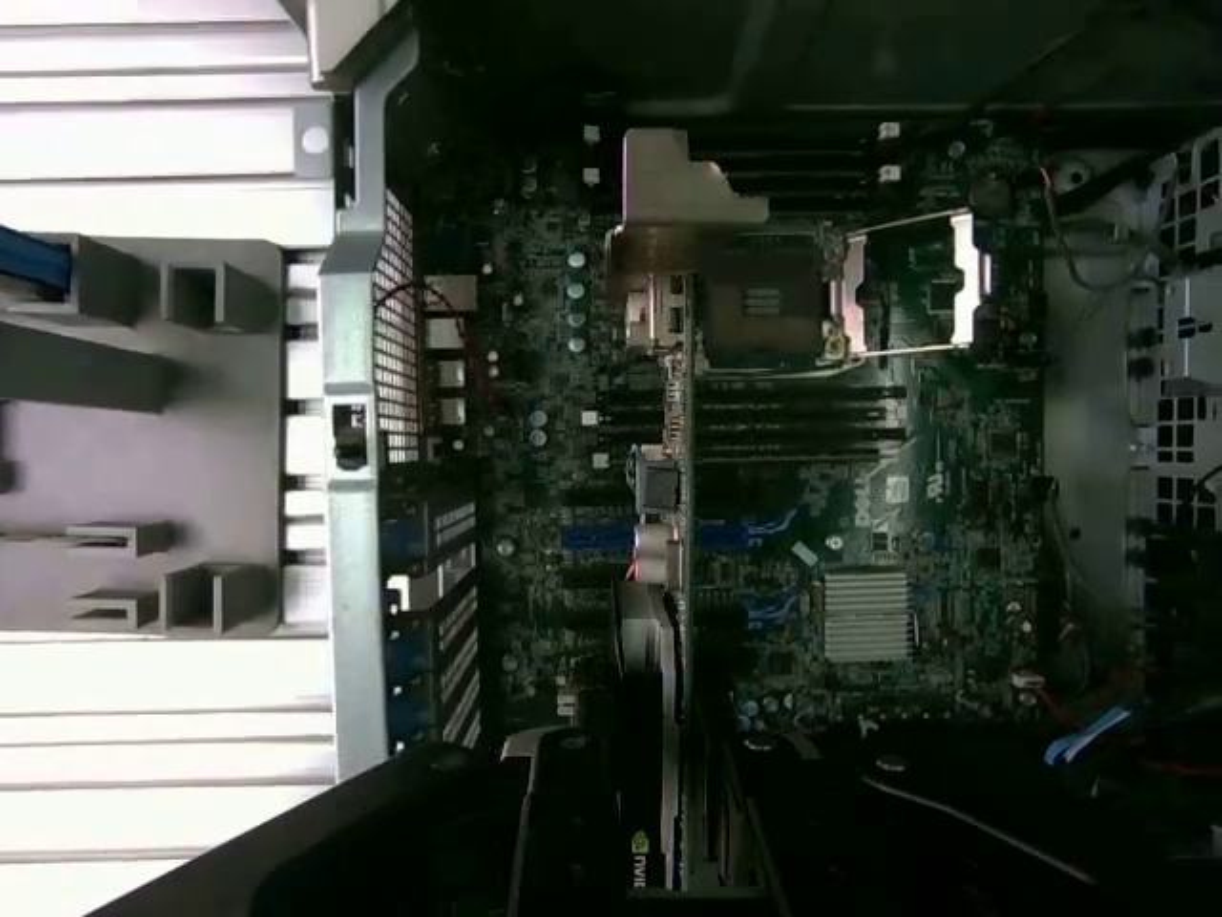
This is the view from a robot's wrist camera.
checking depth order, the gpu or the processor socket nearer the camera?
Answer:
The gpu
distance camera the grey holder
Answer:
Approximately 35.5cm
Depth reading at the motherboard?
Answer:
Approximately 37.8cm
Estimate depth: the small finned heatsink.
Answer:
Approximately 37.5cm
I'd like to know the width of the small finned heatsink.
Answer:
Approximately 4.4cm
